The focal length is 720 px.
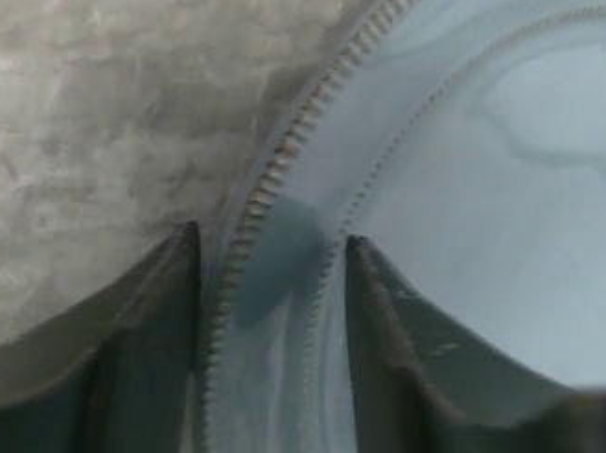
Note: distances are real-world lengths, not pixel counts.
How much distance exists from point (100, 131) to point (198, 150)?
24 mm

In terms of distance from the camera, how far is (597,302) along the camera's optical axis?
231 mm

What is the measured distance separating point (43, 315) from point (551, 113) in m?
0.144

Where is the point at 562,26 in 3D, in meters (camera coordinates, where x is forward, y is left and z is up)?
(0.185, -0.068, 0.052)

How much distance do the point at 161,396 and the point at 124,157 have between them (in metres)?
0.076

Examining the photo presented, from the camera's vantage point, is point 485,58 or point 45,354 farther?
point 485,58

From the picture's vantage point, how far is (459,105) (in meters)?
0.184

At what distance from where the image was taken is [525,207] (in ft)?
0.681

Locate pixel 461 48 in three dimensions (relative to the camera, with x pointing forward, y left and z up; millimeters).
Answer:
(173, -39, 43)

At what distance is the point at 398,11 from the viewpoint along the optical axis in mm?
160

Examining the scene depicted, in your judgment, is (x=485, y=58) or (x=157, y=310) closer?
(x=157, y=310)

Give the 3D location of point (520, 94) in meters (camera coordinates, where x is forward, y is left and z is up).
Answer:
(0.191, -0.058, 0.035)

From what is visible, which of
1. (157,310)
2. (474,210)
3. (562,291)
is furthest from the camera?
(562,291)

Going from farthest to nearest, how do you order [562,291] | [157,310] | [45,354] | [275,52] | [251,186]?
[562,291] → [275,52] → [251,186] → [157,310] → [45,354]

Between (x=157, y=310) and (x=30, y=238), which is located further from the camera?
(x=30, y=238)

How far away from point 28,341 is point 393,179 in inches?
4.34

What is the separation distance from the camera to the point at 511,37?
0.180 m

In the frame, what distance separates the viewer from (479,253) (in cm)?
20.7

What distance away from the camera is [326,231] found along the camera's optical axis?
17.1 centimetres

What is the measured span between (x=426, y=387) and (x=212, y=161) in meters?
0.118

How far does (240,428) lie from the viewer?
17.2 cm

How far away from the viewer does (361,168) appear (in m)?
0.172

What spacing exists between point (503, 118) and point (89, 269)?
0.375ft
